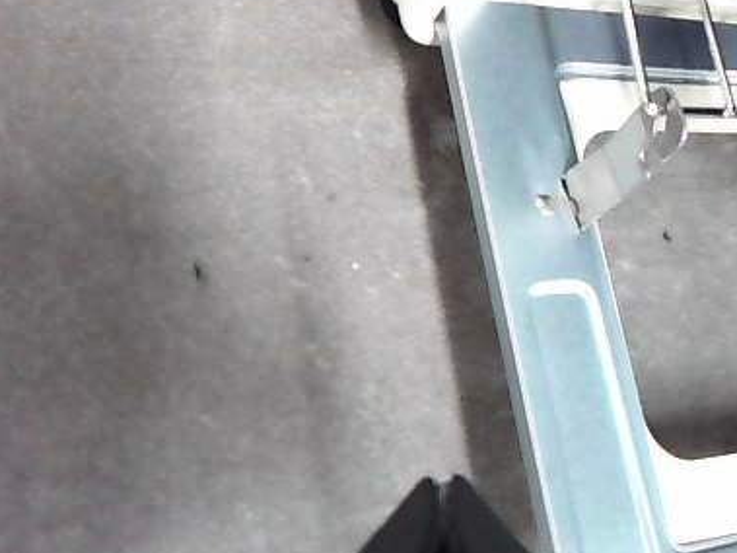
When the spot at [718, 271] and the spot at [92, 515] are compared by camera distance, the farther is the spot at [718, 271].
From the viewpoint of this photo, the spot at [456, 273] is 25.1 cm away.
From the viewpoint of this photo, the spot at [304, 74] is 25.6 cm away.
